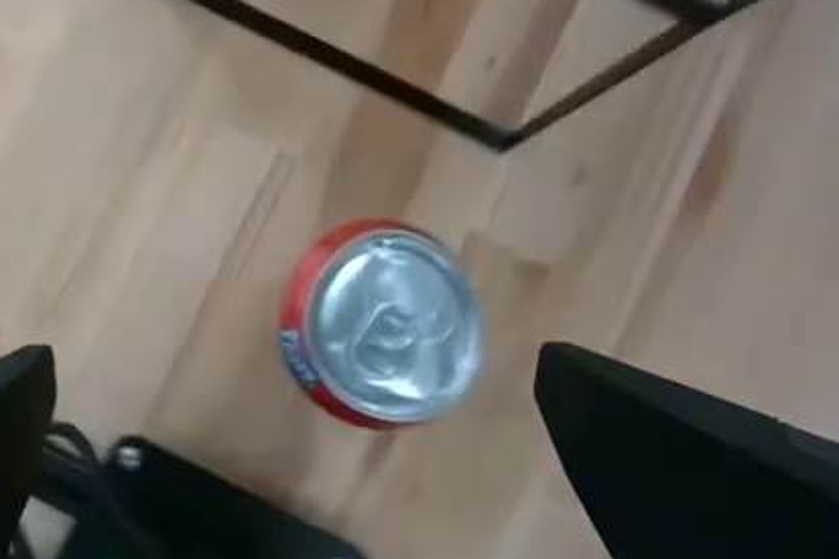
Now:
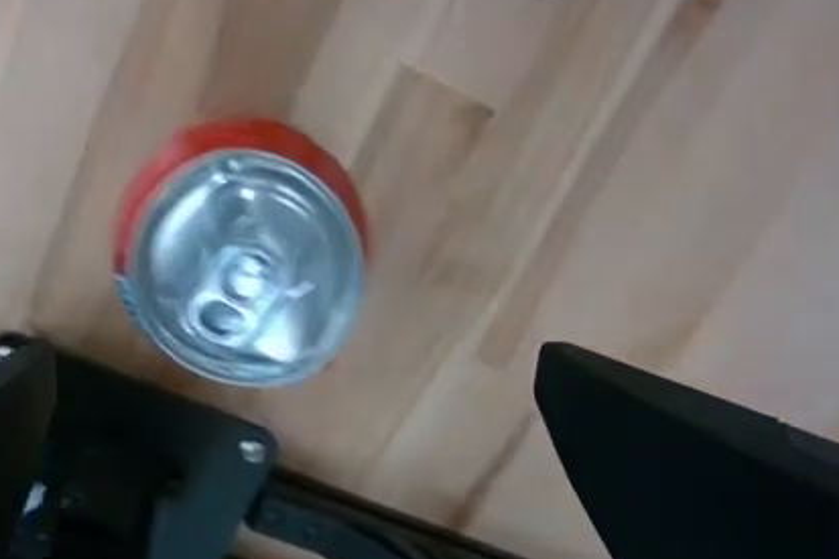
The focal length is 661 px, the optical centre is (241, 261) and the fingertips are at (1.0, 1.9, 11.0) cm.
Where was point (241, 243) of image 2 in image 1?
[390, 301]
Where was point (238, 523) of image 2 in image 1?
out of view
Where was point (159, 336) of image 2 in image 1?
[322, 377]
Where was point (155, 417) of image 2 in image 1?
[256, 527]
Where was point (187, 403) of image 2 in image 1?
[286, 515]
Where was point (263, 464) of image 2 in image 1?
out of view
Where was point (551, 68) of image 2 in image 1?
[591, 237]
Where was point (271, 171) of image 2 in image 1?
[413, 249]
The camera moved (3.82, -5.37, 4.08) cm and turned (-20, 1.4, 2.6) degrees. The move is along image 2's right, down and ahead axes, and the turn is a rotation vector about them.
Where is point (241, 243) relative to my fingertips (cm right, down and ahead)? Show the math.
Match in image 1: (390, 301)
Lens distortion: small
Without the rotation = (390, 301) rotated by (20, -1.4, -2.6) degrees = (375, 58)
Parallax in y = 58 - 243 = -185 px
Pixels from centre = 58 - 261 = -203 px
Depth = (focal length * move down - pixels from centre * move ahead) / parallax = (661 * (-5.37) - (-203) * 4.08) / (-185) = (-3549.57 - (-828.24)) / (-185) = -2721.33 / (-185) = 14.7 cm
Right of the camera = (x - centre x) * depth / focal length = (241 - 241) * 14.7 / 661 = 0.0 cm
Down from the camera = (y - centre y) * depth / focal length = (243 - 261) * 14.7 / 661 = -0.4 cm
From the fingertips = (right, down, depth) - fingertips = (0.0, -0.4, 14.7) - (1.0, 1.9, 11.0) = (-1.0, -2.3, 3.7) cm
Would closing now pinch that exact spot? no
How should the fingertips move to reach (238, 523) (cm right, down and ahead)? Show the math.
Match in image 1: out of view, so can't triangulate
Estimated depth ≈ 28.4 cm
Right of the camera = (x - centre x) * depth / focal length = (238 - 241) * 28.4 / 661 = -0.1 cm
Down from the camera = (y - centre y) * depth / focal length = (523 - 261) * 28.4 / 661 = 11.3 cm
From the fingertips = (right, down, depth) - fingertips = (-0.1, 11.3, 28.4) - (1.0, 1.9, 11.0) = (-1.1, 9.4, 17.4) cm
Would closing now pinch that exact spot? no
